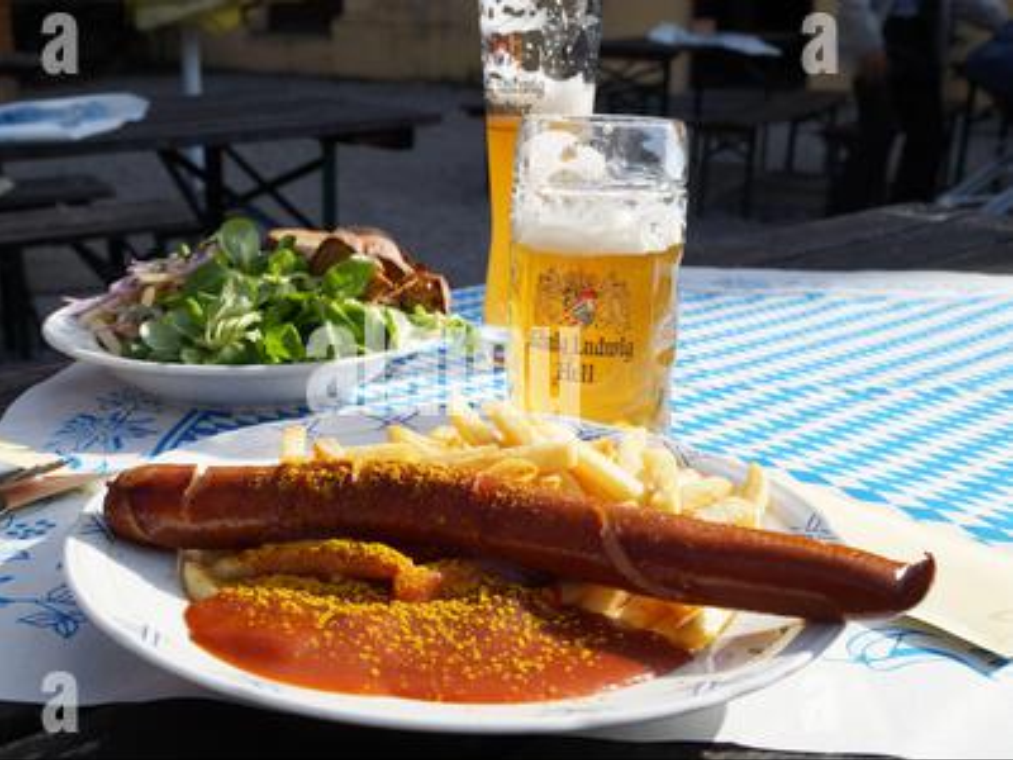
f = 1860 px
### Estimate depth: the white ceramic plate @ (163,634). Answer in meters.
about 0.663 m

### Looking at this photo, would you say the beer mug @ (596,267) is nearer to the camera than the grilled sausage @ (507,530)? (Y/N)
N

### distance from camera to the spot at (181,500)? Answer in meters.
about 0.713 m

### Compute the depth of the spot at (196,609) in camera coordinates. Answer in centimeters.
about 68.8 cm

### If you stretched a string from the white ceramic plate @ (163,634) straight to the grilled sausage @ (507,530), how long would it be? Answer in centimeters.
about 13.0 cm

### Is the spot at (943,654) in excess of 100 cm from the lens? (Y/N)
N

